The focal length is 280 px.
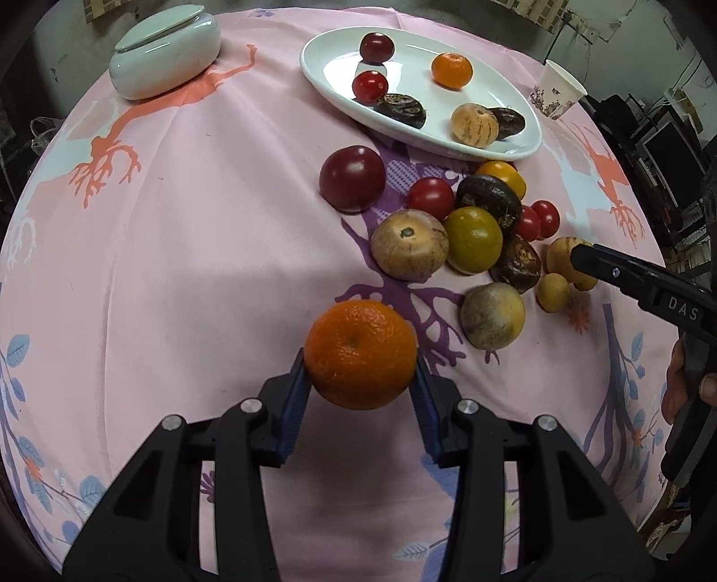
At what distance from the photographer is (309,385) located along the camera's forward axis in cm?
10.3

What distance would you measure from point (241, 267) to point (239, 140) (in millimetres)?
103

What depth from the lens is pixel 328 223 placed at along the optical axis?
160 millimetres

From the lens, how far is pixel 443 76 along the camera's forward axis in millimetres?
227

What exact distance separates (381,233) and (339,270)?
32mm

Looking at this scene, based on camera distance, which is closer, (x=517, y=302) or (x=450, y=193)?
(x=517, y=302)

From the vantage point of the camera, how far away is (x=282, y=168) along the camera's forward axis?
0.546ft

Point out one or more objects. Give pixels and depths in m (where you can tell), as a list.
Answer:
- striped melon (474,124): 0.176 m
- white oval plate (507,148)
- white lidded ceramic jar (166,49)
- dark red plum (352,178): 0.144 m
- orange mandarin (361,354): 0.095 m
- pink patterned cloth (179,251): 0.141 m

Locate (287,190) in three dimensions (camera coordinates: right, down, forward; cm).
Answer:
(-4.5, -5.9, 16.3)

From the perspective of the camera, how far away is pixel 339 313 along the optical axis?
0.341 feet

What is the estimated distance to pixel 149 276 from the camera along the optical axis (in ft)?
0.433

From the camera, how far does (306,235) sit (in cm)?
15.8

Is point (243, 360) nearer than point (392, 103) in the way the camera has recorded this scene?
Yes

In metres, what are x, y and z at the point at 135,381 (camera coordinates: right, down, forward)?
(-0.129, 0.056, 0.112)

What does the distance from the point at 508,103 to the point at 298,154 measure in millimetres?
263

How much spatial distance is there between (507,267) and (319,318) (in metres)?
0.124

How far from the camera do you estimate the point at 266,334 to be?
0.453 feet
